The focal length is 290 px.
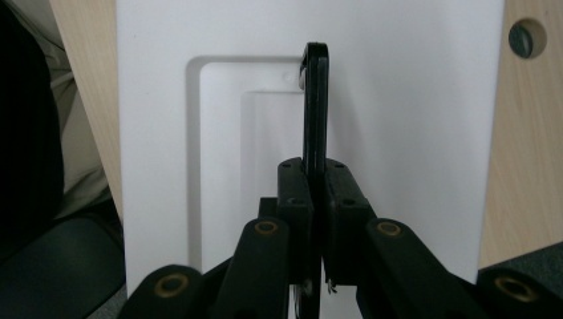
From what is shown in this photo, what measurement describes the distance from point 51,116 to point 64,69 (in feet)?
0.238

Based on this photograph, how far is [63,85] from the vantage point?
397mm

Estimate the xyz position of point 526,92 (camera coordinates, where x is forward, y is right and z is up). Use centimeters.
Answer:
(34.8, 29.8, 8.1)

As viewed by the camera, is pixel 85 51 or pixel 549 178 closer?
pixel 85 51

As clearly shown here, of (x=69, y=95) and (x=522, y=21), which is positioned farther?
(x=69, y=95)

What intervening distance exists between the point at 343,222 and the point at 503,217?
0.386m

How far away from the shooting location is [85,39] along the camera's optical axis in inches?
12.09

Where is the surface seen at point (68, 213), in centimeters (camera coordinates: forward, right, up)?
(44.3, -32.9, -8.4)

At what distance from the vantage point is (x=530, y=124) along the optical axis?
350 millimetres

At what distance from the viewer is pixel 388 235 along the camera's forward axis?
0.221 ft

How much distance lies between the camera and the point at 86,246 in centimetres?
28.6

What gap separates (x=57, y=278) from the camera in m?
0.285

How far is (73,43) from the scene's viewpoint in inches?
12.06

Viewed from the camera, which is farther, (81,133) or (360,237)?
(81,133)

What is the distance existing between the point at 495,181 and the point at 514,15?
0.200 m

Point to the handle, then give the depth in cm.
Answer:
(315,100), 8.7 cm

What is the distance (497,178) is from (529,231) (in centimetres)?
8.1

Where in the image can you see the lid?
(413, 100)

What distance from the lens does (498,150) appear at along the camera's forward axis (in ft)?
1.149
